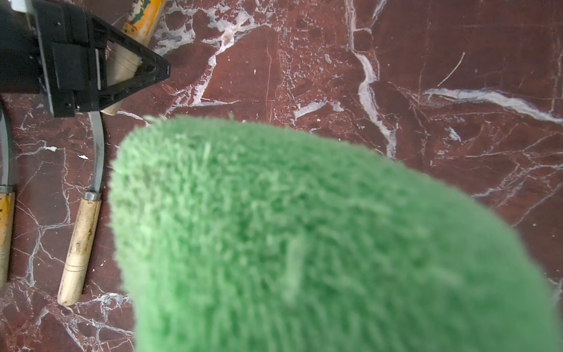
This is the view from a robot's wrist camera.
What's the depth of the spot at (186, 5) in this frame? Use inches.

9.9

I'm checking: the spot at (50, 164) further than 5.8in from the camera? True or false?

True.

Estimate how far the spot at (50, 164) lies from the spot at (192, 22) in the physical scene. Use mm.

258

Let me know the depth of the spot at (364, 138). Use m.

0.241

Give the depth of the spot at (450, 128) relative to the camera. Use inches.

9.2

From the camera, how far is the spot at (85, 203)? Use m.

0.256

